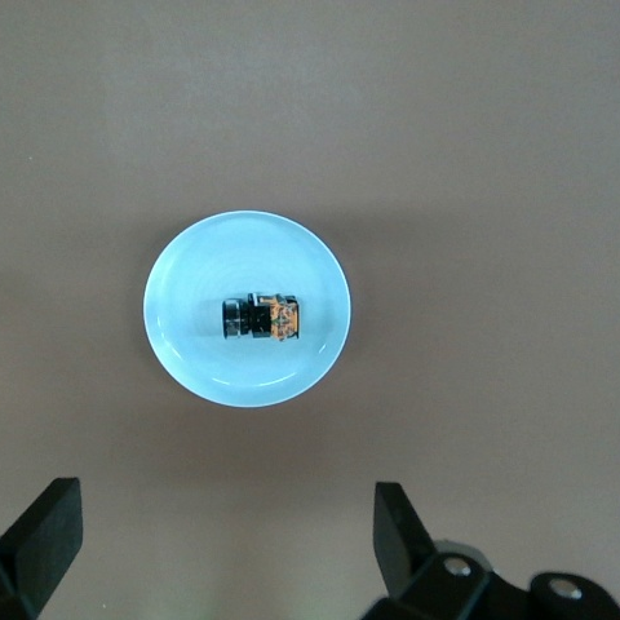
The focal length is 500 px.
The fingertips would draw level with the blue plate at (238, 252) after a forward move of 29.4 cm.
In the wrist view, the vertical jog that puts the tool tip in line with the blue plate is 7.9 cm up.
